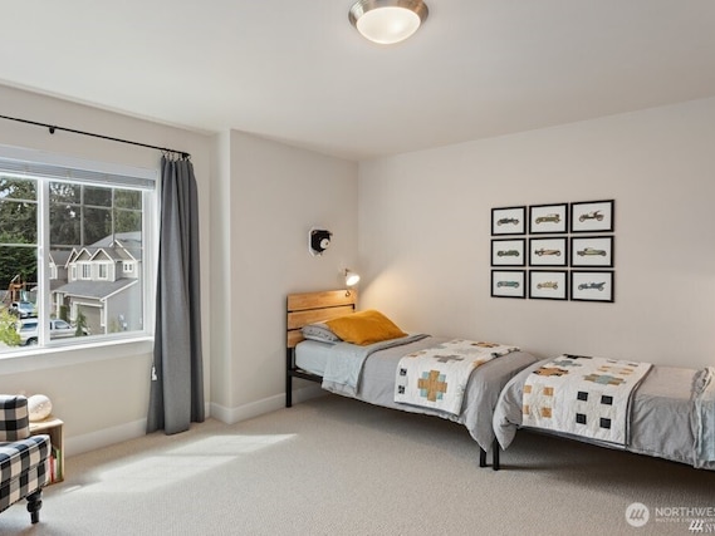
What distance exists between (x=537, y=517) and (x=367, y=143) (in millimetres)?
3167

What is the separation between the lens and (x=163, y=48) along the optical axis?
2357 millimetres

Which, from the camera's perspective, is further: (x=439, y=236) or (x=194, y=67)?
(x=439, y=236)

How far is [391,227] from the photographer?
485cm

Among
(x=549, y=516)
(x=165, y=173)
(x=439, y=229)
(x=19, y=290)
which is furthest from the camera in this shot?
(x=439, y=229)

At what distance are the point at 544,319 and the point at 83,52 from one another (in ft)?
12.1

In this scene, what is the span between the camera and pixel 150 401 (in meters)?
3.59

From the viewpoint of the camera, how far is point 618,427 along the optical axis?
2.57 metres

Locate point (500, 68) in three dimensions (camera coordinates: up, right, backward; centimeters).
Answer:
(113, 81, -267)

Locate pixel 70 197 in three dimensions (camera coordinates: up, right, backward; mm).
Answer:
(503, -2043, -3291)

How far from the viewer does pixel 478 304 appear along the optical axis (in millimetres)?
4284

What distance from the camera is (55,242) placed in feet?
10.6

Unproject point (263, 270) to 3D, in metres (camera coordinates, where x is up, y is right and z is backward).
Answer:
(-0.02, -0.82, -4.06)

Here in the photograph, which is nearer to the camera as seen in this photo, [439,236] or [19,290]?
[19,290]

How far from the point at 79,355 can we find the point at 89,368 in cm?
12

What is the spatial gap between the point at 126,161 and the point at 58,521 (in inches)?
93.5

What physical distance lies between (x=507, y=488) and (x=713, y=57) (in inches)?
104

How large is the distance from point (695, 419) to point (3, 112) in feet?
14.1

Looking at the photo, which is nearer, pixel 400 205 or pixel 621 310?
pixel 621 310

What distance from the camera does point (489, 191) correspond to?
419cm

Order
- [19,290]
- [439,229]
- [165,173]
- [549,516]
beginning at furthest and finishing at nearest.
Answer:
[439,229]
[165,173]
[19,290]
[549,516]

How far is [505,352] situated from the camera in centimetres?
364

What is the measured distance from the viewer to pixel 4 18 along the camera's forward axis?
2067mm
